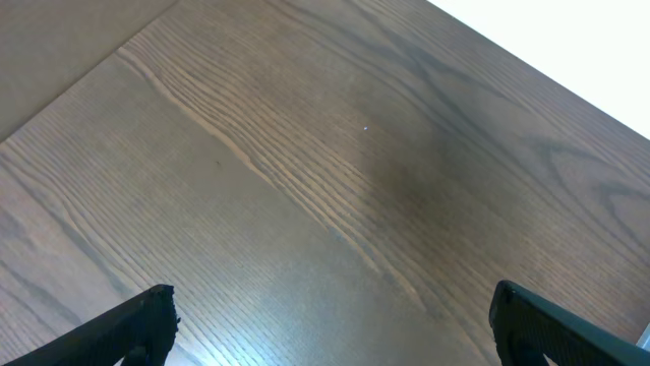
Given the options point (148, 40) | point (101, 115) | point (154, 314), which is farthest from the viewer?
point (148, 40)

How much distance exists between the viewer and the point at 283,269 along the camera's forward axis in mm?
365

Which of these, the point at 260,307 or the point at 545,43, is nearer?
the point at 260,307

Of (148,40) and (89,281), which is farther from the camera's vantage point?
(148,40)

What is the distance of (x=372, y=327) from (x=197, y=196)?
0.246 meters

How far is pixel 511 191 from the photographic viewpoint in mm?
402

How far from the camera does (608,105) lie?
1.409 feet

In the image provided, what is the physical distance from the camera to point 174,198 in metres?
0.385

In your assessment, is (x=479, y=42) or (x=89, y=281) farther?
(x=479, y=42)

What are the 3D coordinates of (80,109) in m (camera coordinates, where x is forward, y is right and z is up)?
(0.415, -0.309, 0.093)

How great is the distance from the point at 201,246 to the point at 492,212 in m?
0.341

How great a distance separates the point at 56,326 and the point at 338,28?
1.604 feet

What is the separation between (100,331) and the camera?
67mm

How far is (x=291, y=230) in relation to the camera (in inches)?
14.89

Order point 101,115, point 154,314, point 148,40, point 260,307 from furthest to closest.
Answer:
1. point 148,40
2. point 101,115
3. point 260,307
4. point 154,314

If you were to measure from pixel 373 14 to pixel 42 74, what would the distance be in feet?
1.488

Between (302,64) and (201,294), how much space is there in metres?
0.312

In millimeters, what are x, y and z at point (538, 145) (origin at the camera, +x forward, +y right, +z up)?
(421, 275, 48)

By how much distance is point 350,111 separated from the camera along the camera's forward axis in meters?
0.427

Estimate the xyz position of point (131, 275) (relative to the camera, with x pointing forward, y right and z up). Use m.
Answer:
(0.358, -0.211, -0.100)

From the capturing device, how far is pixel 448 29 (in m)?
0.471

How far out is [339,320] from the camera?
0.351 meters
